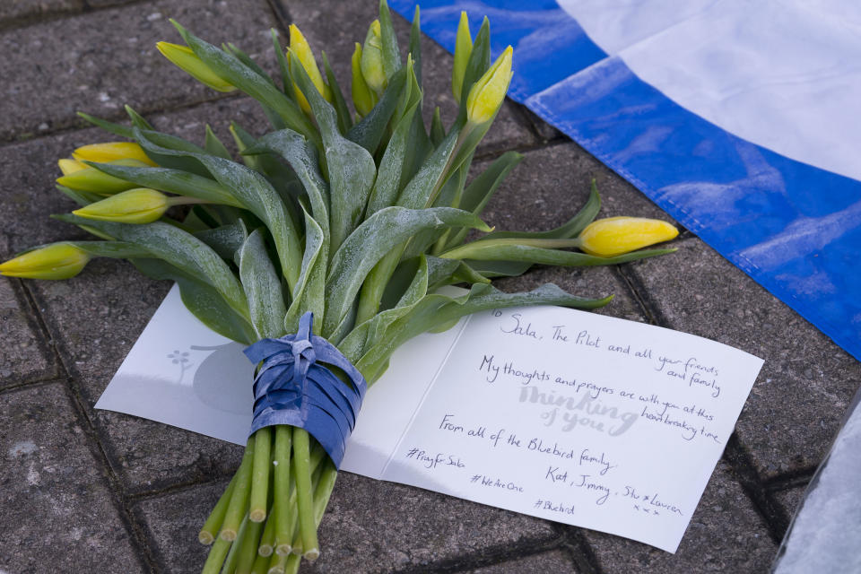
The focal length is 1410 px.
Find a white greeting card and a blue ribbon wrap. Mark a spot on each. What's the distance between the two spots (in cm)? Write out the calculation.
White greeting card: pixel (495, 413), depth ≈ 68.3 cm
Blue ribbon wrap: pixel (307, 387), depth ≈ 62.6 cm
Offset across the image ≈ 8.8 cm
Depth offset = 68.3 - 62.6 = 5.7 cm
Distance = √(offset across the image² + depth offset²) = √(8.8² + 5.7²) = 10.5 cm
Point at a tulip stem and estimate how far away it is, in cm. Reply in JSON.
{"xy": [305, 493], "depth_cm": 59.7}
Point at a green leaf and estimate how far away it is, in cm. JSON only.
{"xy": [459, 308], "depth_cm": 68.7}
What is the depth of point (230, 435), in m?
0.677
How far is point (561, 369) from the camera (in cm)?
70.0
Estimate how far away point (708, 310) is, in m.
0.730
